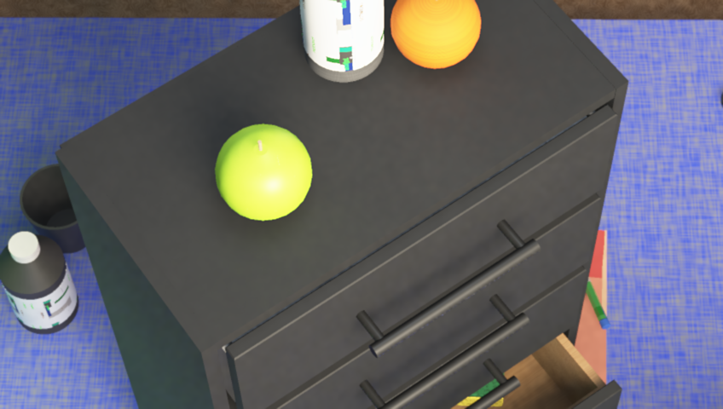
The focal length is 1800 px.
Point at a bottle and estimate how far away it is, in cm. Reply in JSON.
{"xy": [38, 283], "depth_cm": 185.4}
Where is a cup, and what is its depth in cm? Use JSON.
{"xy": [51, 209], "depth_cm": 200.2}
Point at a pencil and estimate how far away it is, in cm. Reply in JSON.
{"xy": [597, 306], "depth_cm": 193.6}
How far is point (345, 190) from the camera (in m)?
1.283
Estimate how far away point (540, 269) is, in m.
1.475
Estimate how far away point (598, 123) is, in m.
1.323
